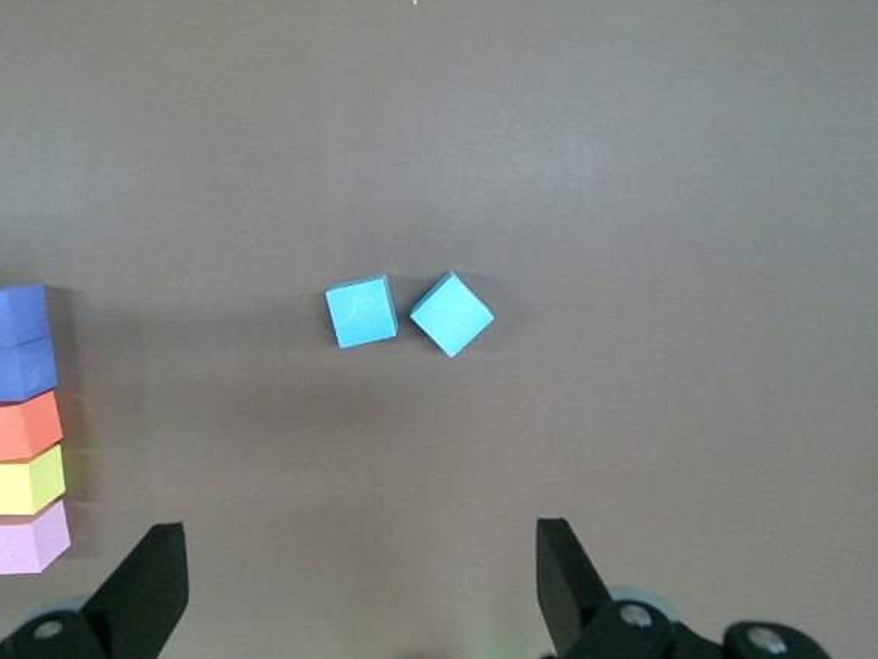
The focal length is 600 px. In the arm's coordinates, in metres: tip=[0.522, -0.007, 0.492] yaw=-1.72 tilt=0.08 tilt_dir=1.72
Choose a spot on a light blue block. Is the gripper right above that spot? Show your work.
Light blue block: at (450, 312)
Going straight down, the gripper lands at: (421, 311)
Gap right in the picture ≈ 0.029 m
Gap up in the picture ≈ -0.002 m
Picture right, in the arm's axes = (cos(yaw), sin(yaw)) = (cos(-1.72), sin(-1.72)) = (-0.149, -0.989)
Picture up, in the arm's axes = (-sin(yaw), cos(yaw)) = (0.989, -0.149)
Move = gap right × picture right + gap up × picture up = 0.029 × (-0.149, -0.989) + (-0.002) × (0.989, -0.149) = (-0.006, -0.028) m
Goal = tip + move = (0.522, -0.007) + (-0.006, -0.028) = (0.516, -0.035) m
Distance to move = √((-0.006)² + (-0.028)²) = 0.029 m
Lined up (within 0.02 m)? 0.029 ≥ 0.02, so no
